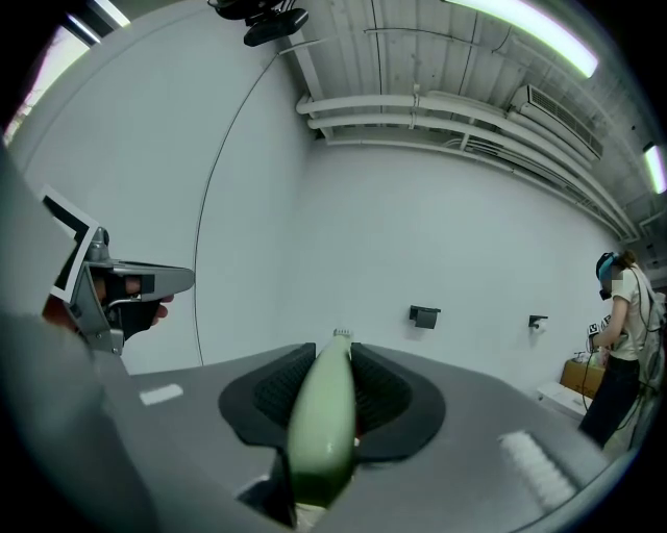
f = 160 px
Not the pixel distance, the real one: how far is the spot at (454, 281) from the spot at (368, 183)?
102.3 cm
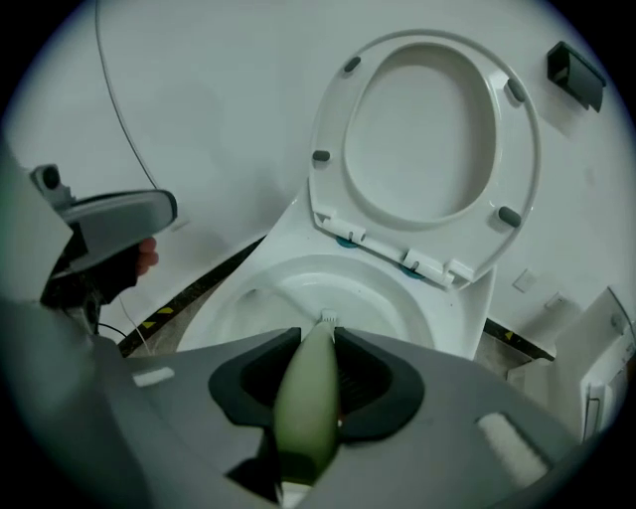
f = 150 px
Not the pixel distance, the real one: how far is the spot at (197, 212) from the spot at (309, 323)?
62.0 cm
